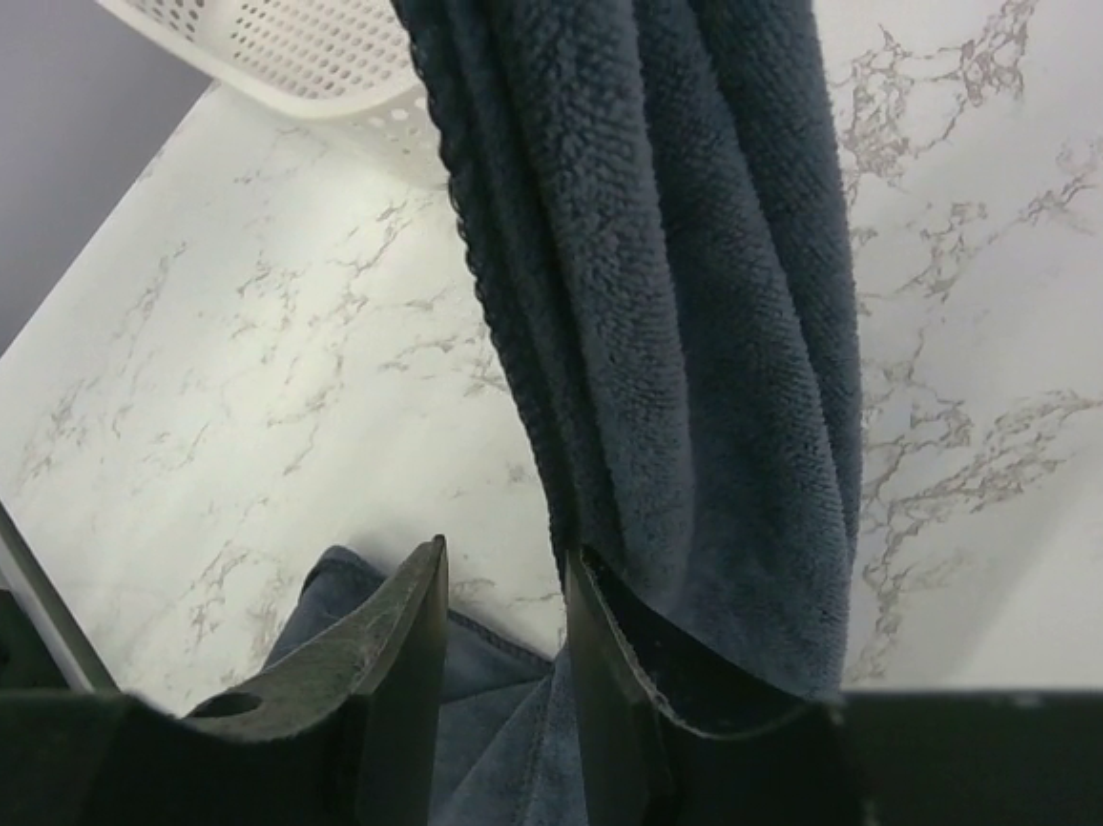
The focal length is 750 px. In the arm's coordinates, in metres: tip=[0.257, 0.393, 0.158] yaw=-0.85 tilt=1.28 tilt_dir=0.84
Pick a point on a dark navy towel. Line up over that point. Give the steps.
Dark navy towel: pixel (638, 147)
Spot straight below the gripper: (662, 653)
Offset right in the image ≈ 0.043 m, ignoring height (the point only appears left of the landing spot because of the viewpoint)
Offset up in the image ≈ 0.044 m
Image right, in the arm's axes = (cos(yaw), sin(yaw)) = (cos(-0.85), sin(-0.85)) = (0.660, -0.751)
Image up, in the arm's axes = (-sin(yaw), cos(yaw)) = (0.751, 0.660)
Move = offset right × image right + offset up × image up = 0.043 × (0.660, -0.751) + 0.044 × (0.751, 0.660) = (0.061, -0.003) m
Goal = tip + move = (0.257, 0.393) + (0.061, -0.003) = (0.318, 0.390) m
Length of the move = √(0.061² + (-0.003)²) = 0.061 m
Lined up before moving (within 0.02 m)? 0.061 ≥ 0.02, so no
